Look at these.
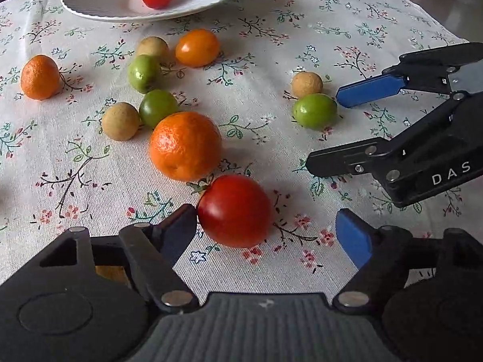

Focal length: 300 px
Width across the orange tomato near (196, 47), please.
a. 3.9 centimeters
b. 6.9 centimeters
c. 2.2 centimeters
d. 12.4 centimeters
a

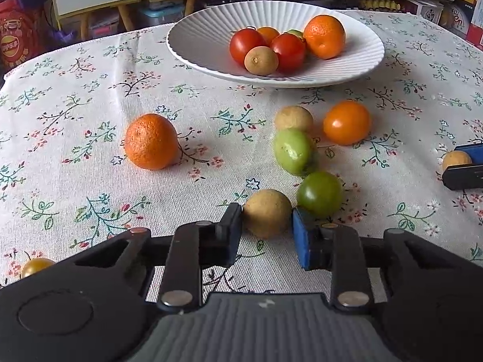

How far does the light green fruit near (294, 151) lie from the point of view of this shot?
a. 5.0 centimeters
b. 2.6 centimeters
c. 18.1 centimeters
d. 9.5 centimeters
c

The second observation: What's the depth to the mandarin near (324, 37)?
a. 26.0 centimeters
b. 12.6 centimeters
a

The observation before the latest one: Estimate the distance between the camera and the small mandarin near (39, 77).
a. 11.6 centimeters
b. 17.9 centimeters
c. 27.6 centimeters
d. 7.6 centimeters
b

